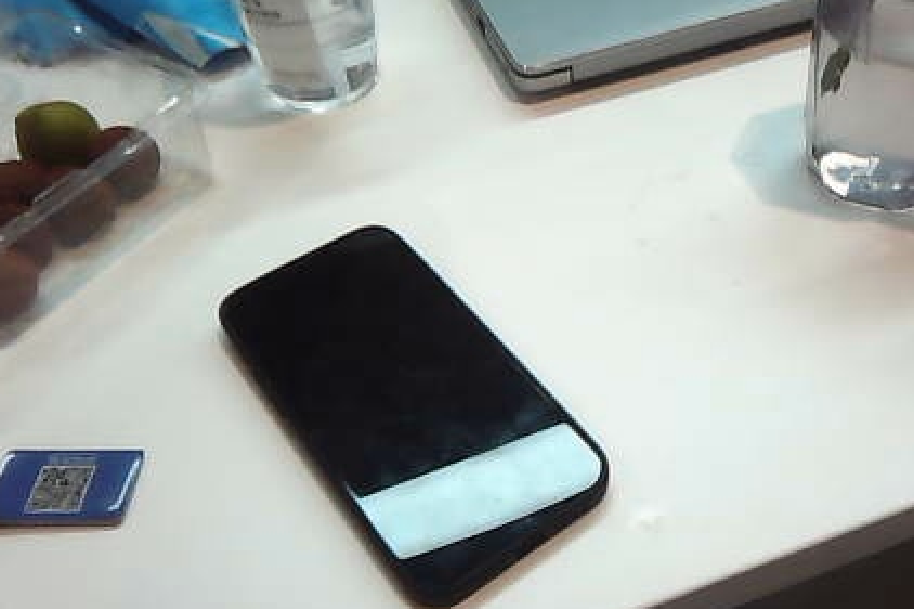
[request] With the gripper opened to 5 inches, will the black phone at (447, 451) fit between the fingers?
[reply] Yep.
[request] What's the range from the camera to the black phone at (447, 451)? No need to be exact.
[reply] Seen from the camera, the black phone at (447, 451) lies at a depth of 34 centimeters.
